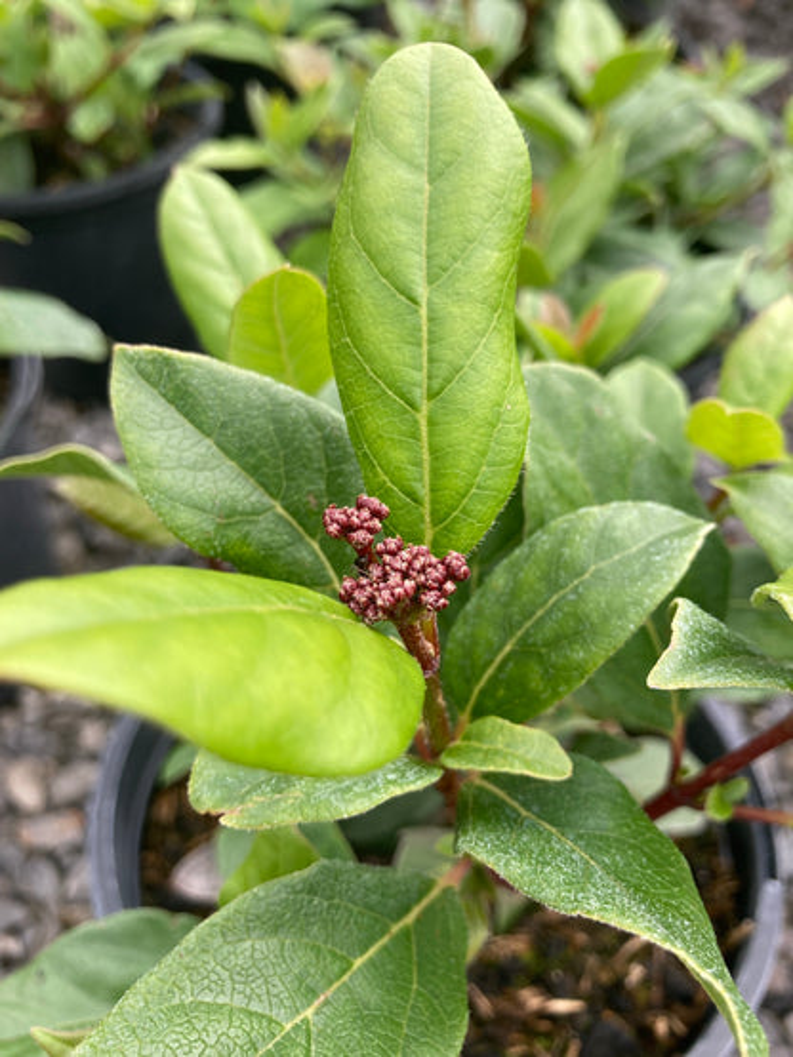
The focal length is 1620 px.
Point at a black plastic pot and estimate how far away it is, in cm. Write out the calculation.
Location: (706, 741)
Edge pixels: (94, 804), (780, 890)
Span in pixels = sqrt((780 - 94)^2 + (890 - 804)^2) = 691 px
Actual span ≈ 15.5 cm
Distance = focal length * actual span / span in pixels = 1620 * 15.5 / 691 = 36.3 cm
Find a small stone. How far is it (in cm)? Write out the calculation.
Location: (52, 831)
Edge pixels: (20, 837), (82, 825)
Span in pixels = sqrt((82 - 20)^2 + (837 - 825)^2) = 63 px
Actual span ≈ 2.0 cm
Distance = focal length * actual span / span in pixels = 1620 * 2.0 / 63 = 51.4 cm
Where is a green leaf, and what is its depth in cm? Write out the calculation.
Location: (431, 296)
Edge pixels: (427, 44), (435, 551)
Span in pixels = sqrt((435 - 427)^2 + (551 - 44)^2) = 507 px
Actual span ≈ 7.5 cm
Distance = focal length * actual span / span in pixels = 1620 * 7.5 / 507 = 24.0 cm
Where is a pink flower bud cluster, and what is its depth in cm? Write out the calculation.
Location: (391, 566)
Edge pixels: (325, 513), (443, 608)
Span in pixels = sqrt((443 - 325)^2 + (608 - 513)^2) = 151 px
Actual span ≈ 2.2 cm
Distance = focal length * actual span / span in pixels = 1620 * 2.2 / 151 = 23.6 cm
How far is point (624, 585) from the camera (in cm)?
25.0
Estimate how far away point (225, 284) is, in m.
0.31
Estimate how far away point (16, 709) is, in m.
0.53
